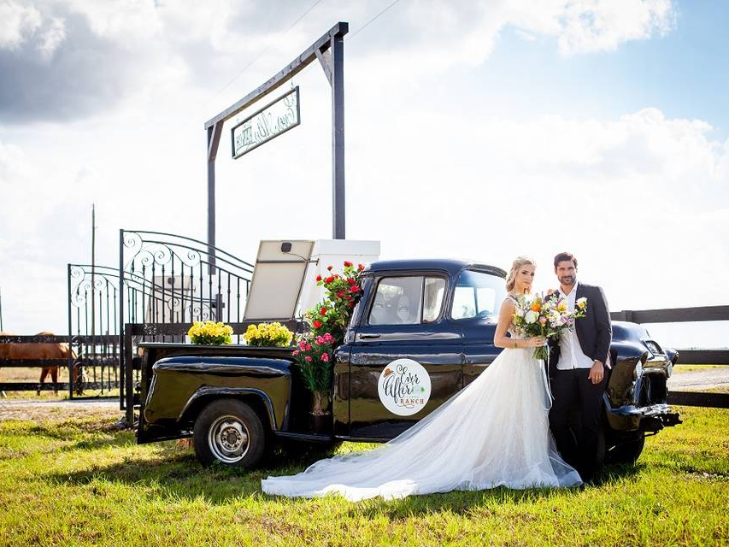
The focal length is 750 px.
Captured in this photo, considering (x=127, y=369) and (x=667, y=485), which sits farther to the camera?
(x=127, y=369)

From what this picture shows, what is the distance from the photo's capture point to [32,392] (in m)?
19.1

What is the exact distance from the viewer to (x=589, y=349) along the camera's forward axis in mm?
6215

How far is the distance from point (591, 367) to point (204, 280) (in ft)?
34.2

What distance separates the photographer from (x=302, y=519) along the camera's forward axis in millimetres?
5240

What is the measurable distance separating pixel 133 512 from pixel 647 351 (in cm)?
450

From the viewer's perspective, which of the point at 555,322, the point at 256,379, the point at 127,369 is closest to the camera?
the point at 555,322

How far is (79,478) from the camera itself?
23.9 ft

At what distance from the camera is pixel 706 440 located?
8.85m

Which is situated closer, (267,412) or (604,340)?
(604,340)

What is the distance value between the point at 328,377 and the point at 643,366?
9.36ft

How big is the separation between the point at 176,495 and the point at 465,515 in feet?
8.26

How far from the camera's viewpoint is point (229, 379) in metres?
7.28

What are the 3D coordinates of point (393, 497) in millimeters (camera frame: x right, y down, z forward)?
(221, 1712, 5719)

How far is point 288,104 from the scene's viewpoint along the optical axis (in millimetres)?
12808

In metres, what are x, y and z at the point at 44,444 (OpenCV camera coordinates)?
(-4.18, 2.22, 9.69)

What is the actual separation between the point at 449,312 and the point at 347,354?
1.02 metres

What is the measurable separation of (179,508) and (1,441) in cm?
538

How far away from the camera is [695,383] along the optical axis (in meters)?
14.1

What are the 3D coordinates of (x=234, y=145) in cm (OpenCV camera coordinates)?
(-260, -256, 1496)

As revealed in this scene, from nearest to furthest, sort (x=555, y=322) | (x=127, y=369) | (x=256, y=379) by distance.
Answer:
(x=555, y=322) < (x=256, y=379) < (x=127, y=369)

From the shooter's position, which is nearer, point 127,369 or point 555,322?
point 555,322

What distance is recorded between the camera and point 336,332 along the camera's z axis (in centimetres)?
717
